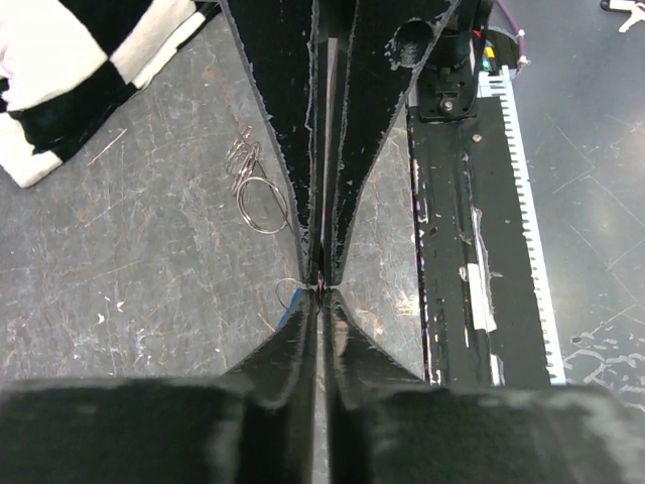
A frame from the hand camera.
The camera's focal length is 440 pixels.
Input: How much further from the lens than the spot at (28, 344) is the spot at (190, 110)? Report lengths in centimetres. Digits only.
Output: 10.1
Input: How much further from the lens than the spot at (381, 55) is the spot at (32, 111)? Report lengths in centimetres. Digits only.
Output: 43.2
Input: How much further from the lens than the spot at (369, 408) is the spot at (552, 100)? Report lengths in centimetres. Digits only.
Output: 49.4
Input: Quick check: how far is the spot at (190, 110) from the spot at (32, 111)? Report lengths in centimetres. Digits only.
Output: 18.3
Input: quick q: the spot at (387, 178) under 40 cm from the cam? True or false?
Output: False
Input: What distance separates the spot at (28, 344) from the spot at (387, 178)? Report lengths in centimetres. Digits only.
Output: 44.4
